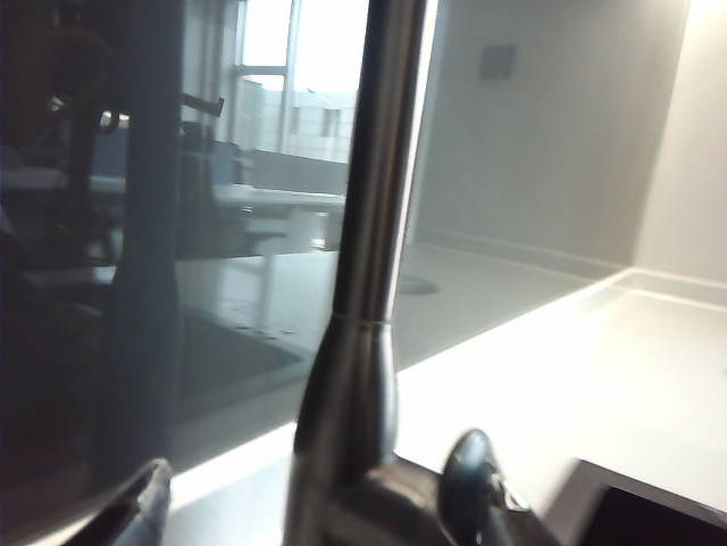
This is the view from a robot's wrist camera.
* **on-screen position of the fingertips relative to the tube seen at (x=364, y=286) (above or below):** below
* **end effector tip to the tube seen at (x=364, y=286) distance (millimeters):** 102
